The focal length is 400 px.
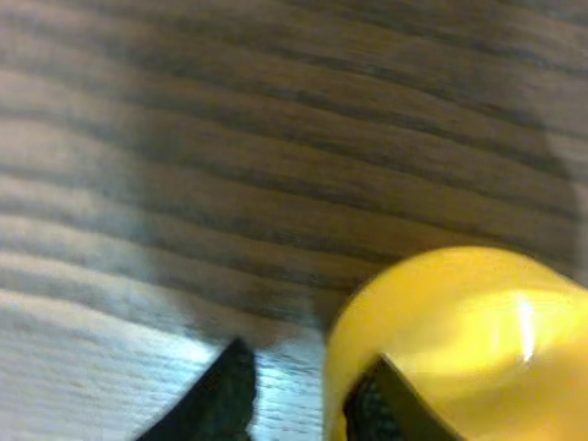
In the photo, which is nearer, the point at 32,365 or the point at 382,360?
the point at 382,360

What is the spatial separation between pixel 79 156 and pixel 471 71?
90mm

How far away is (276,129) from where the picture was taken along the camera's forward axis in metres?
0.09

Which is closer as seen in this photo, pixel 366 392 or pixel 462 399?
pixel 366 392

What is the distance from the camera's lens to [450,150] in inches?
3.55

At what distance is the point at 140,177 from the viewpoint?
93 mm

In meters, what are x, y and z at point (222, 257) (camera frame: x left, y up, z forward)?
(0.018, -0.009, 0.098)

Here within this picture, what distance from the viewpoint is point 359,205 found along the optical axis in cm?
9.4

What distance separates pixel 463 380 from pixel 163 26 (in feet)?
0.36

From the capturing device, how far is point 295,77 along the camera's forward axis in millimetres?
87

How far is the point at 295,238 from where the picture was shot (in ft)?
0.32

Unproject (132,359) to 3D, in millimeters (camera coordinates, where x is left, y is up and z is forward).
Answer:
(43, -37, 107)

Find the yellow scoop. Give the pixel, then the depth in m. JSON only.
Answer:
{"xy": [495, 331], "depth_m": 0.094}

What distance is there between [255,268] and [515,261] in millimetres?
64

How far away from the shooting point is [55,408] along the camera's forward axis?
112mm

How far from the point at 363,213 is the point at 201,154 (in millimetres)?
40

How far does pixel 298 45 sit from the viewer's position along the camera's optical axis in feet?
0.28
